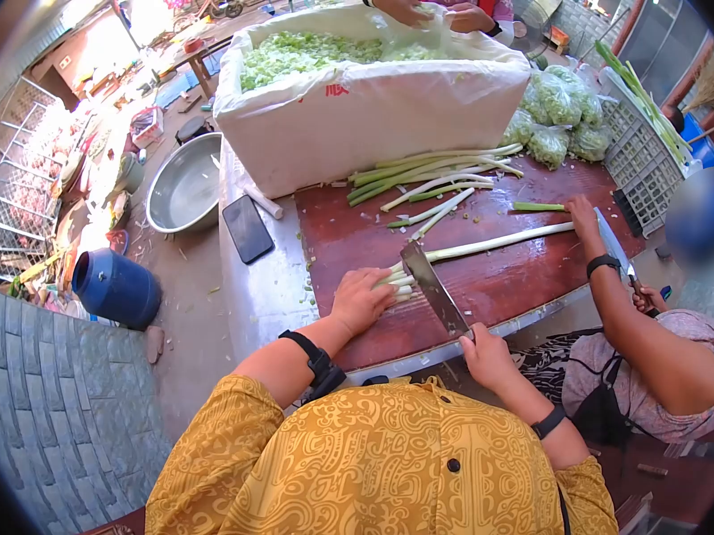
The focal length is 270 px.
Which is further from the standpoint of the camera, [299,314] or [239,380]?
[299,314]

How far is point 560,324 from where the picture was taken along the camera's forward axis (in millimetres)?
1117

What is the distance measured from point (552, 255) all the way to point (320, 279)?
1.686 ft

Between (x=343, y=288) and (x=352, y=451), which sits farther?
(x=343, y=288)

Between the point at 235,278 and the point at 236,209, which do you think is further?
the point at 236,209

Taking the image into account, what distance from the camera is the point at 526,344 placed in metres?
1.157

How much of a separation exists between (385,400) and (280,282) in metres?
0.361

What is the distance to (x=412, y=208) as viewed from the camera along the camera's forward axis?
55.3cm

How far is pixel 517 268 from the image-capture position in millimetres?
499

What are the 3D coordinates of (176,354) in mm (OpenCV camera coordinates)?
(-1011, 479, 1226)

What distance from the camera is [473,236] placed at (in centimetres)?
53.3

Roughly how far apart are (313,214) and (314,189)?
0.064m

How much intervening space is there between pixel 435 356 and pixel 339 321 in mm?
194

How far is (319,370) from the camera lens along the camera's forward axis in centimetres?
36.5

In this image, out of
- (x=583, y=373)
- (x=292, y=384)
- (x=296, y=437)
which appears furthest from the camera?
(x=583, y=373)

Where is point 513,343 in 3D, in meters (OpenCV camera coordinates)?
(0.796, 0.388, 1.190)

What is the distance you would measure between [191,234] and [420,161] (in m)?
1.507

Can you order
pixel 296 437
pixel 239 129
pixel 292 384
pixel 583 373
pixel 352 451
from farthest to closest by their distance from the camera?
pixel 583 373, pixel 239 129, pixel 292 384, pixel 296 437, pixel 352 451

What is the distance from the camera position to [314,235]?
1.804 feet

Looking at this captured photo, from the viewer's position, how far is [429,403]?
23.1cm

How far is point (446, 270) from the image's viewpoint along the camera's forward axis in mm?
514

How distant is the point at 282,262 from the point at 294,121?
275 mm

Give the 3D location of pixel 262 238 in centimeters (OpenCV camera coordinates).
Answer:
(-20.0, -6.0, 55.3)
